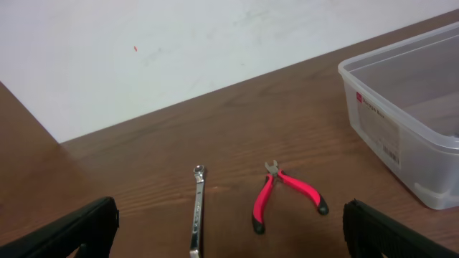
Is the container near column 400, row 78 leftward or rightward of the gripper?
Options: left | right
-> right
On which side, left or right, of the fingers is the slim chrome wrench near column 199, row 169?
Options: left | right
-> left
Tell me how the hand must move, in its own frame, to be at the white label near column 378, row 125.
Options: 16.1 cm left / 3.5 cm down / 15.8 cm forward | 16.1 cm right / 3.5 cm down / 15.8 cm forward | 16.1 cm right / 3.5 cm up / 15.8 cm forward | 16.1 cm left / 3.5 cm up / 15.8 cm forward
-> 16.1 cm right / 3.5 cm down / 15.8 cm forward
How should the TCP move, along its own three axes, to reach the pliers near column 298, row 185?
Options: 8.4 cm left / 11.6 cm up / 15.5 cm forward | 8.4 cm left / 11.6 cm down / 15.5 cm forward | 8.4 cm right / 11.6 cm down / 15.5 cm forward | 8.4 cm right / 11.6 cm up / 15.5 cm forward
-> 8.4 cm right / 11.6 cm down / 15.5 cm forward
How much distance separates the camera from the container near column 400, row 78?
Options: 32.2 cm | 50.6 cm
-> 32.2 cm
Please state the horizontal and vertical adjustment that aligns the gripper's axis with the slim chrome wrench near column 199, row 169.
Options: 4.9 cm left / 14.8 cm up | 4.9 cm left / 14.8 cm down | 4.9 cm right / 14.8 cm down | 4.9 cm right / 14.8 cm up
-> 4.9 cm left / 14.8 cm down
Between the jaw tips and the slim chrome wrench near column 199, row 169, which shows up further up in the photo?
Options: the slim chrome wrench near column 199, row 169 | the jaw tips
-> the slim chrome wrench near column 199, row 169
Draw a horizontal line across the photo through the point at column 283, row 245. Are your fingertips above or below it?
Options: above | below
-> above
